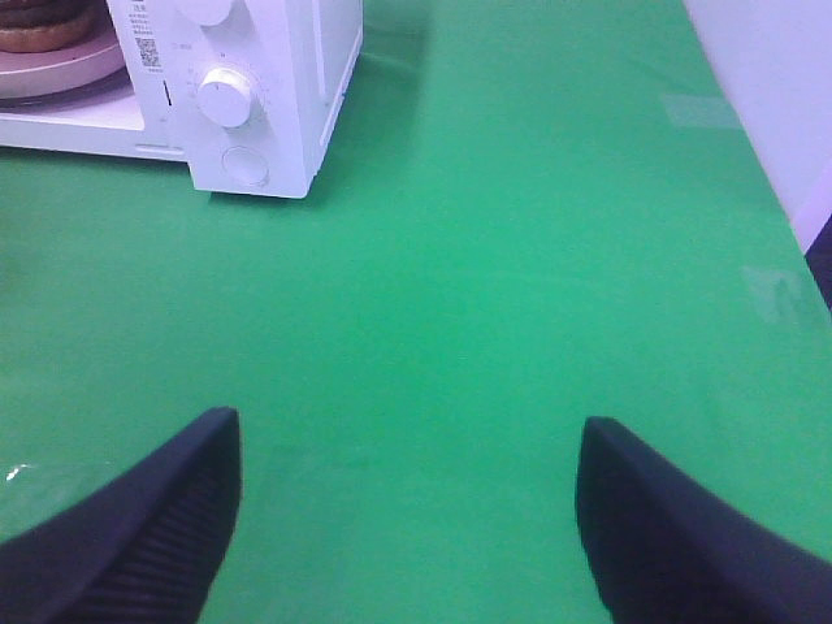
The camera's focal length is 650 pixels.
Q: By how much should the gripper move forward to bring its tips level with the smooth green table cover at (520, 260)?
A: 37.5 centimetres
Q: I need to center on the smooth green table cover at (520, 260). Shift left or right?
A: right
